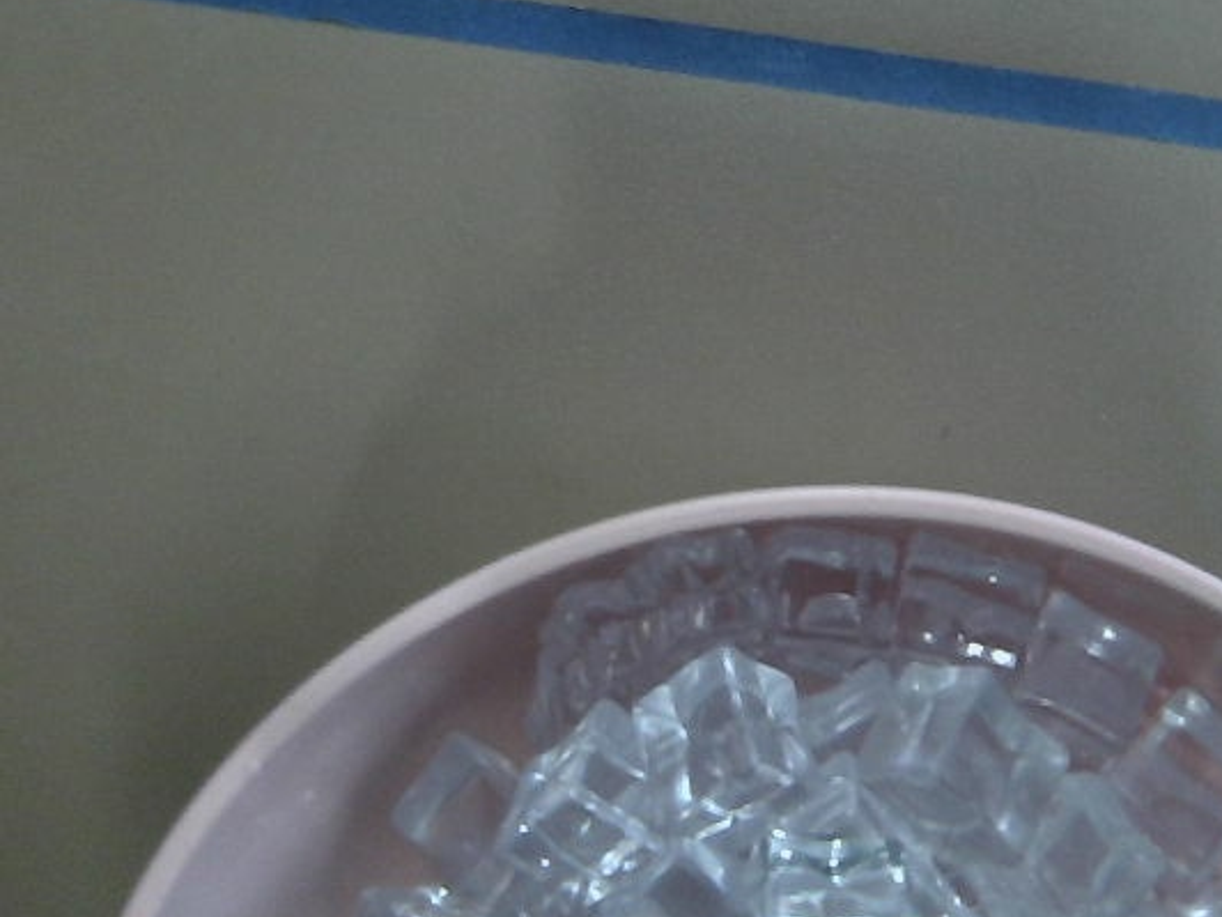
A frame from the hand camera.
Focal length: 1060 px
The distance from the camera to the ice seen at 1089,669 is 173 mm.
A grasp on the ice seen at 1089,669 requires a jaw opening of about 21 mm.
